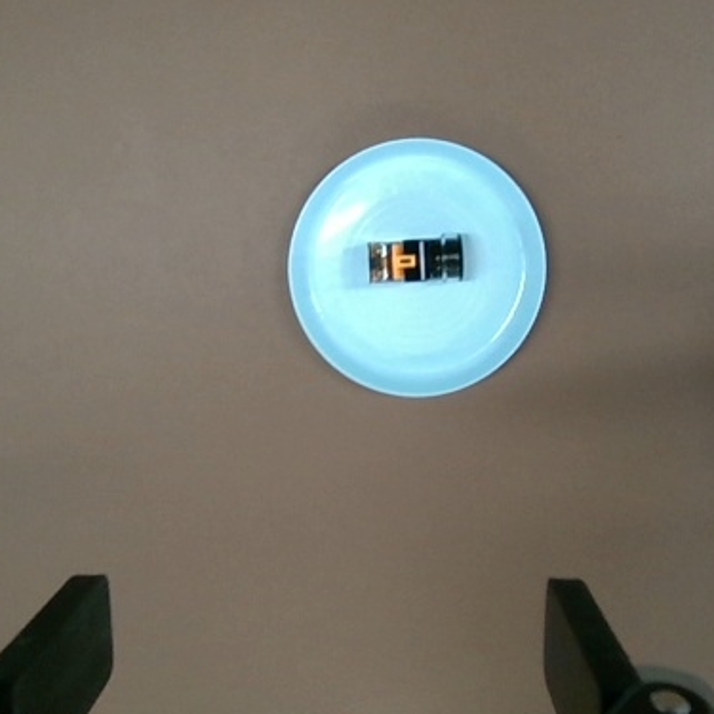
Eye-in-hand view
How far is the blue plate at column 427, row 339 from my fingertips? 39.3cm
